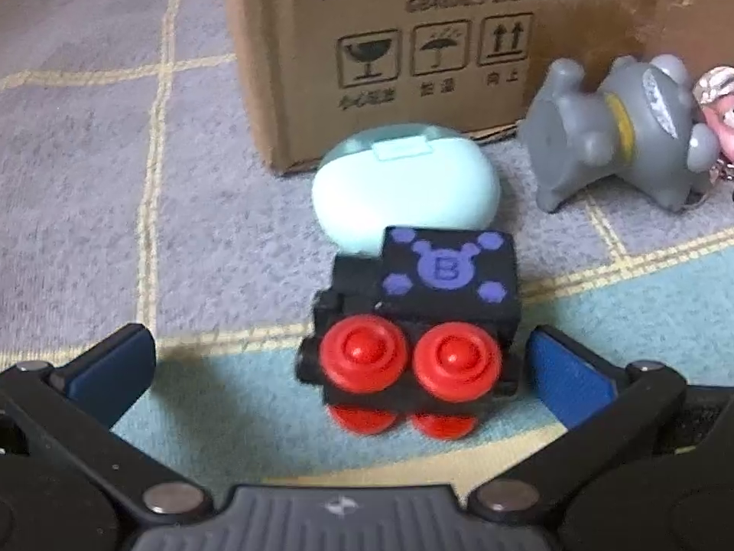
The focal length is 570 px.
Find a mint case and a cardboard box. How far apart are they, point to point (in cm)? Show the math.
Mint case: at (404, 190), depth ~ 16.9 cm
Cardboard box: at (507, 49), depth ~ 18.6 cm
Gap across the image ~ 6.2 cm
Depth gap = 18.6 - 16.9 = 1.7 cm
Total distance = sqrt(gap across the image**2 + depth gap**2) = sqrt(6.2**2 + 1.7**2) = 6.4 cm
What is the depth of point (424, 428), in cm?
13.2
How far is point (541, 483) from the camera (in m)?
0.060
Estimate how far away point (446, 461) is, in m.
0.131
